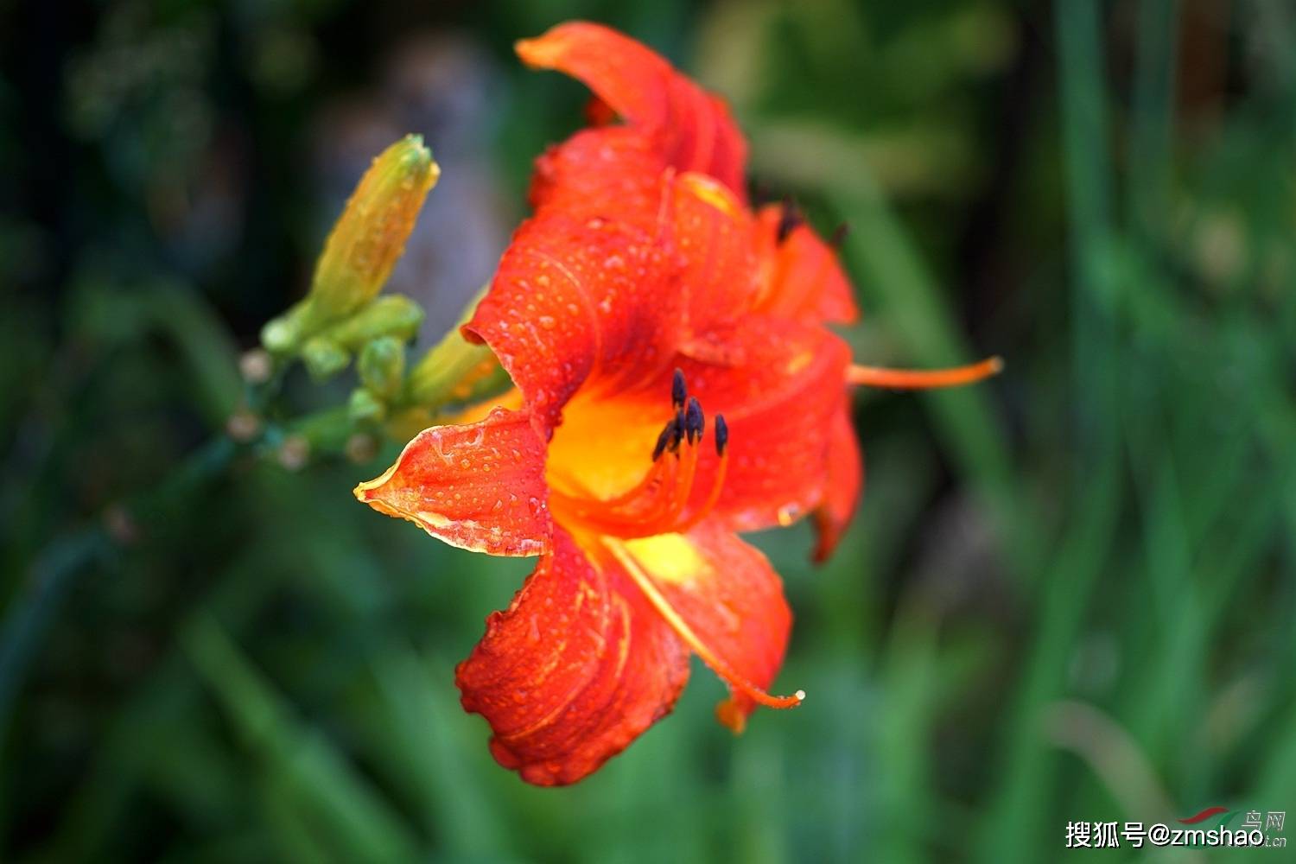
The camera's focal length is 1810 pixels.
**Question:** From where the camera stands, is the orange lily flower @ <642, 422> or the reddish orange petal @ <572, 669> closer?
**Answer:** The nearer one is the reddish orange petal.

**Question:** Checking: how far is the spot at pixel <735, 389> from my camera right now? In millimeters, please.
**Answer:** About 299 millimetres from the camera.

**Question:** Camera-to-flower bud @ <360, 244> range? In millimeters, please.
**Answer:** About 278 millimetres.

**Question:** How long would a straight line from the orange pollen tube @ <694, 636> to the orange lily flower @ <642, 422> be? In millimeters, please.
**Answer:** I get 43 millimetres.

